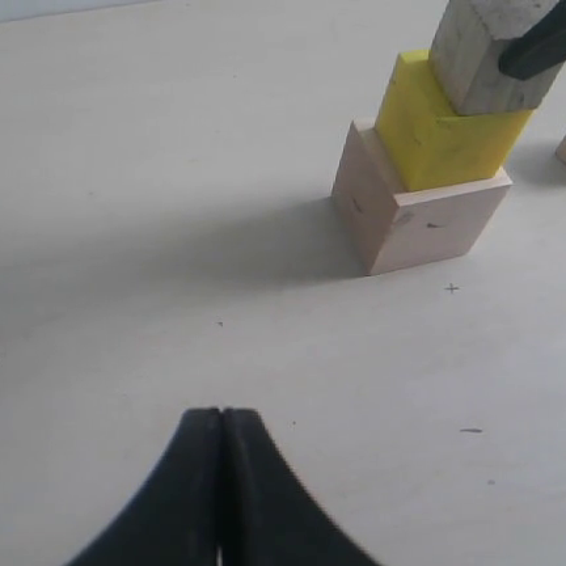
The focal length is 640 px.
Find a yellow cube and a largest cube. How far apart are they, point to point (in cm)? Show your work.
Yellow cube: pixel (439, 147), depth ≈ 37.6 cm
Largest cube: pixel (401, 229), depth ≈ 42.3 cm
Offset in the image plane ≈ 4.4 cm
Depth offset = 42.3 - 37.6 = 4.7 cm
Straight-line distance = √(offset in the image plane² + depth offset²) = √(4.4² + 4.7²) = 6.4 cm
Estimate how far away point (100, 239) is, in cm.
47.7
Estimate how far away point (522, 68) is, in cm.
31.7
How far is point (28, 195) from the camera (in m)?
0.497
